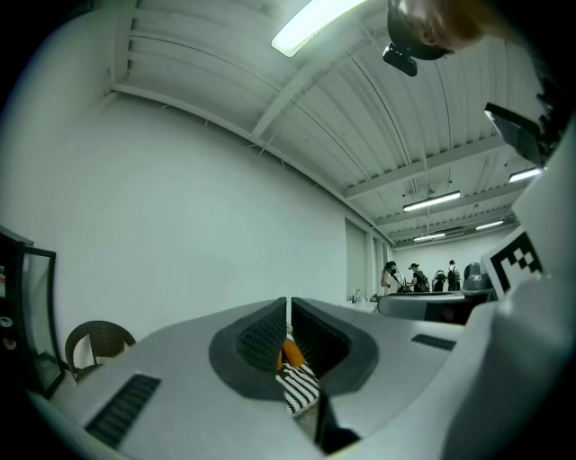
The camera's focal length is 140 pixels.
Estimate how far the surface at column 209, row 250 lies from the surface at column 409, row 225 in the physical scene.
Around 525 cm.
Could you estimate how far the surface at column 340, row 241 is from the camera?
Around 228 cm.
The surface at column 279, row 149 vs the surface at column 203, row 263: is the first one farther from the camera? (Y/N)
Y.
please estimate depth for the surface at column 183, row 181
Around 93 cm.
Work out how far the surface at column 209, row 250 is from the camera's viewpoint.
Around 100 cm.
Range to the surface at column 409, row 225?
Around 357 cm.
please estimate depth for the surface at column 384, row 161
Around 167 cm.
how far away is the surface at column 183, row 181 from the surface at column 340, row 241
Around 230 cm.
